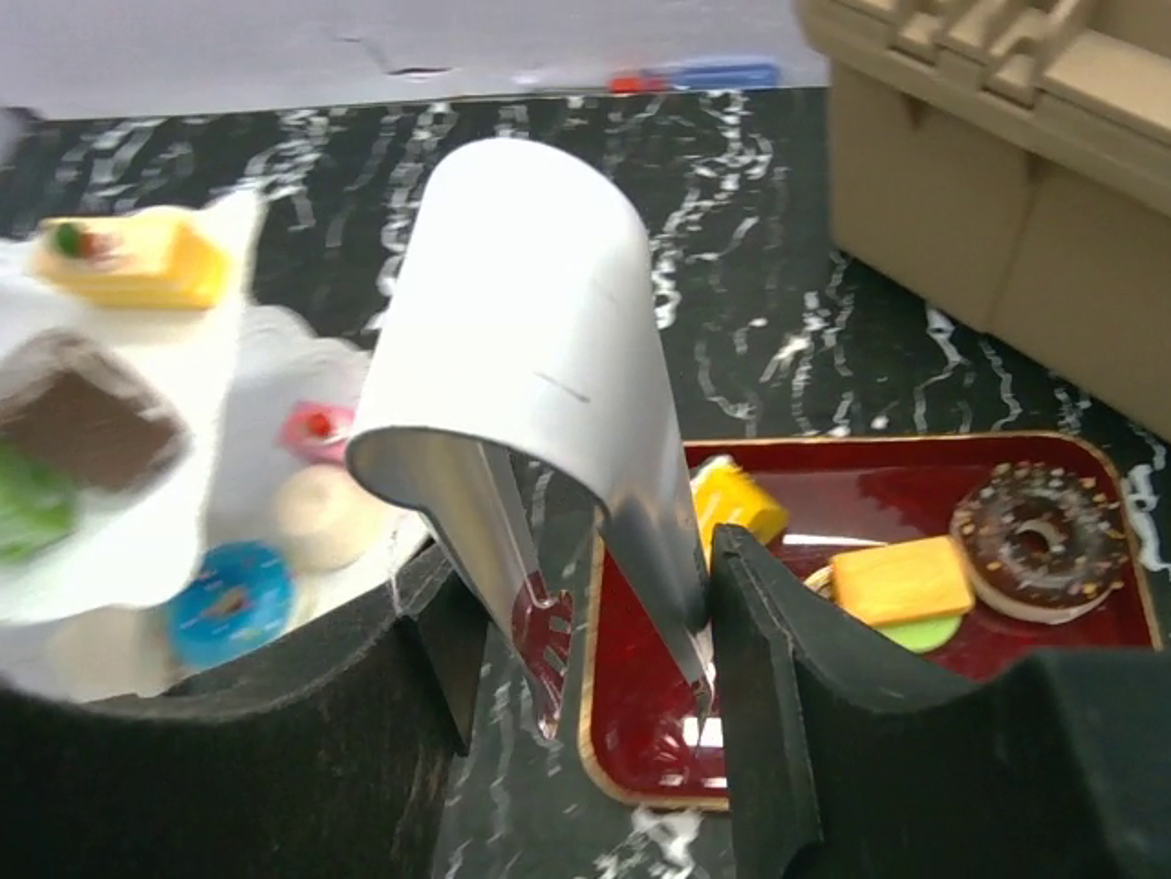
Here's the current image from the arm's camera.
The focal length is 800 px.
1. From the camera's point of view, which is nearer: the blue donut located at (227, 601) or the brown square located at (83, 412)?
the brown square
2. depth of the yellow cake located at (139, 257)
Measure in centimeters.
approximately 31.7 centimeters
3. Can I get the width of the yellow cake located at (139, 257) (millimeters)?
approximately 41 millimeters
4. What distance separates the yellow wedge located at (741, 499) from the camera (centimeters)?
approximately 35.4 centimeters
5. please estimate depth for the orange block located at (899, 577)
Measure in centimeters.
approximately 34.9 centimeters
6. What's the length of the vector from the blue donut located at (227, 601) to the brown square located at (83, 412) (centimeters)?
approximately 14.9 centimeters
